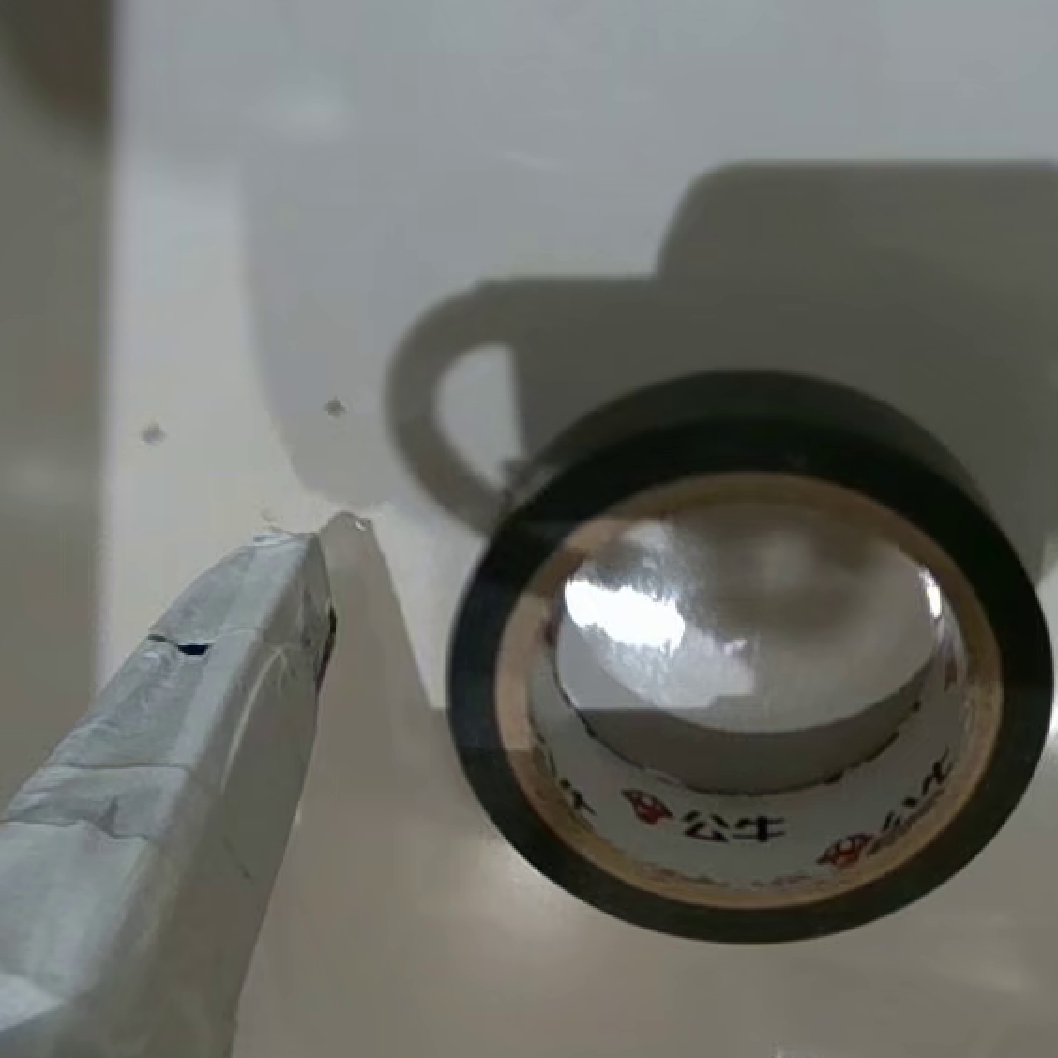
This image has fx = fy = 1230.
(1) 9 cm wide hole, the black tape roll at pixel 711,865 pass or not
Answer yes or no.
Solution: Yes.
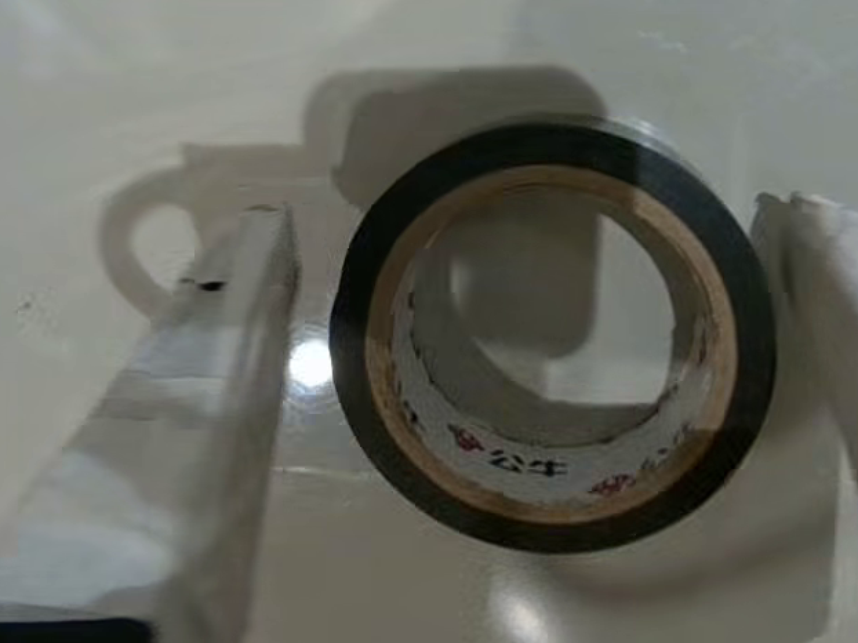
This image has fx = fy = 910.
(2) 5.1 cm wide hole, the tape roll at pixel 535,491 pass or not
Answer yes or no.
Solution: No.
